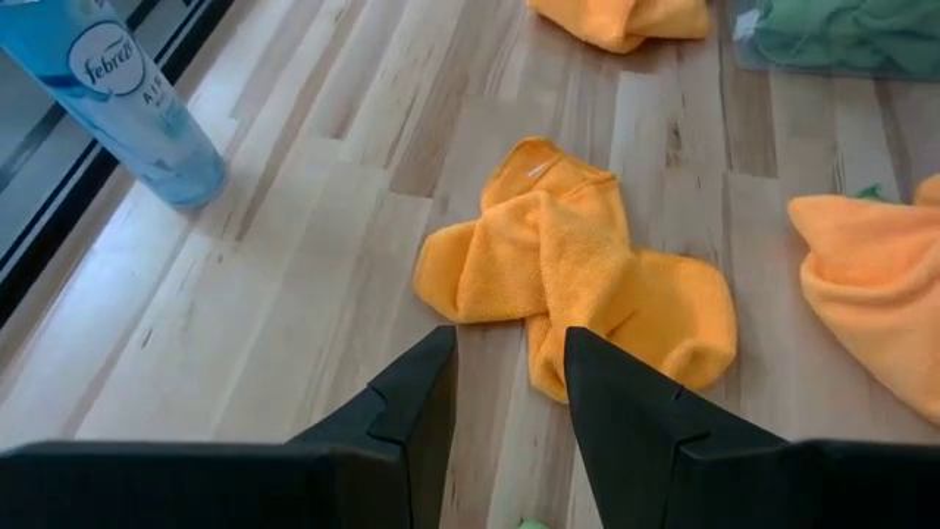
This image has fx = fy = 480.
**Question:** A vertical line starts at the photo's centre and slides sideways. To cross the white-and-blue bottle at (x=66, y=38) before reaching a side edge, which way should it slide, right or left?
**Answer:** Left

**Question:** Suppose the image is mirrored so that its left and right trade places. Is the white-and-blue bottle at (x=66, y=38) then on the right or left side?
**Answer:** Right

